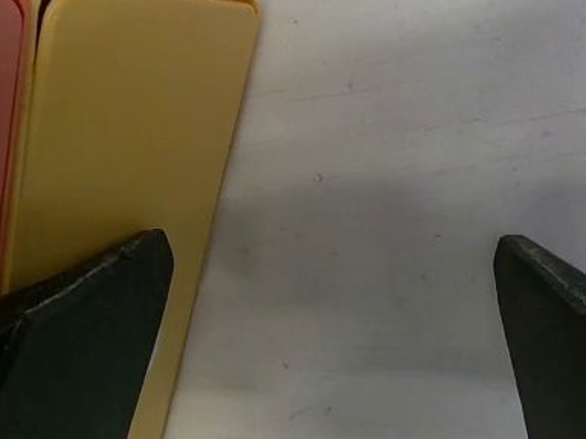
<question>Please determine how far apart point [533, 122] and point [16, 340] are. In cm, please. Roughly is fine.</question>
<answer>11</answer>
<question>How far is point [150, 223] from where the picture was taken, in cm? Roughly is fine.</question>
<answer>15</answer>
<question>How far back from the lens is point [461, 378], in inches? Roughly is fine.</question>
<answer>6</answer>
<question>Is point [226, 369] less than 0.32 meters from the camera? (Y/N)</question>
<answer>Y</answer>
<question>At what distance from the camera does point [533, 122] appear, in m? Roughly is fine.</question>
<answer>0.14</answer>
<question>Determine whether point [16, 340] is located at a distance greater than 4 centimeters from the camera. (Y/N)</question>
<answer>Y</answer>
